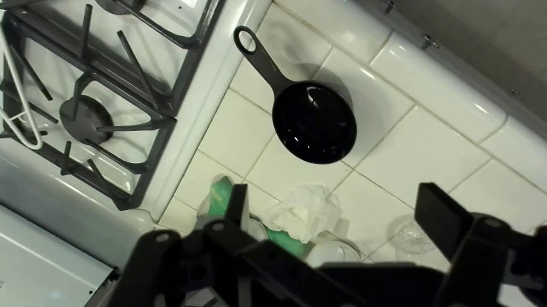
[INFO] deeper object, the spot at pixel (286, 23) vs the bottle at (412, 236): The bottle at (412, 236).
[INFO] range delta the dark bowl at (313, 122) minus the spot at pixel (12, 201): -16.4 cm.
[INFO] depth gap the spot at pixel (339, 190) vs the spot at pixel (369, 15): 11.6 cm.
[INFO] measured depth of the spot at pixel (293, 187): 45.4 cm.
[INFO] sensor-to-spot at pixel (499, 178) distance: 37.3 cm.
